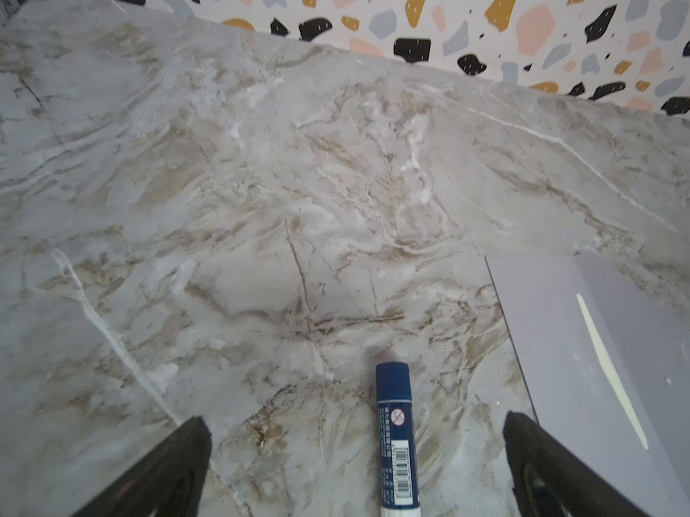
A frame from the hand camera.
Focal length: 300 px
Verify: TCP axis passes within 50 mm of the blue glue stick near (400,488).
no
How far does the TCP still need to travel forward to reach the level of the blue glue stick in millimeters?
45 mm
